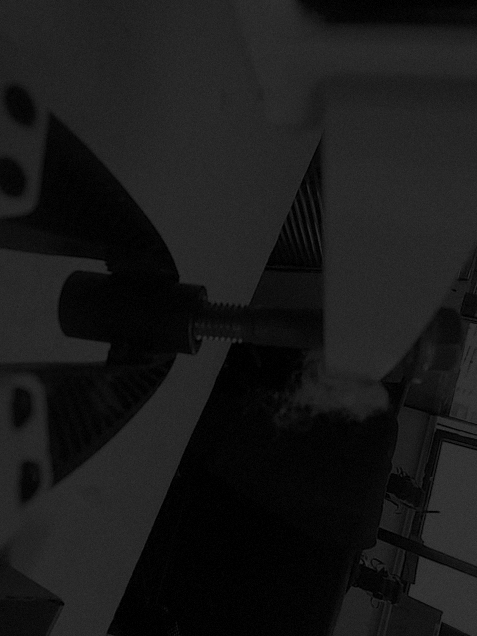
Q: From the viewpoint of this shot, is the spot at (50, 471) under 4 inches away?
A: yes
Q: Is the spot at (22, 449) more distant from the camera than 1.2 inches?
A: yes
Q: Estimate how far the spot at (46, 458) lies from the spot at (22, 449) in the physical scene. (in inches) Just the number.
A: 0.3
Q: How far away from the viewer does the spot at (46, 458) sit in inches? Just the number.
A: 3.2
